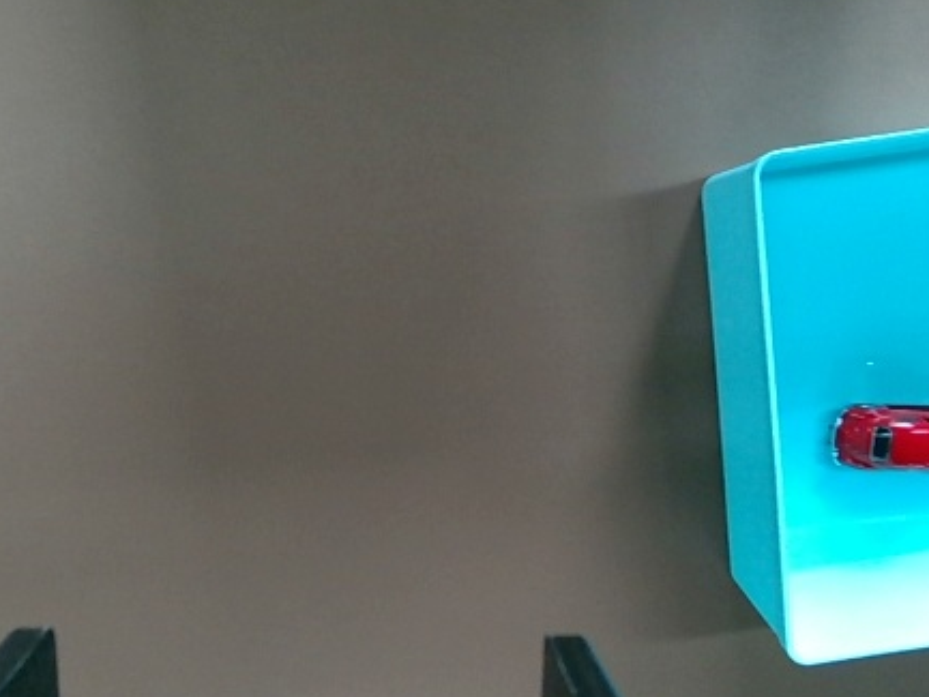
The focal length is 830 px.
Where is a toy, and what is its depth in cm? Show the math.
Location: (908, 438)
Edge pixels: (910, 467), (912, 407)
Size in the image = √((912 - 910)² + (467 - 407)²) = 60 px
Actual size ≈ 4.1 cm
Depth = focal length × actual size / size in the image = 830 × 4.1 / 60 = 56.7 cm
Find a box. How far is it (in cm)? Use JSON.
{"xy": [736, 417], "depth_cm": 55.3}
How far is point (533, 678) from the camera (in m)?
0.619
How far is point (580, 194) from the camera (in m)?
0.569
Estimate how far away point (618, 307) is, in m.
0.581
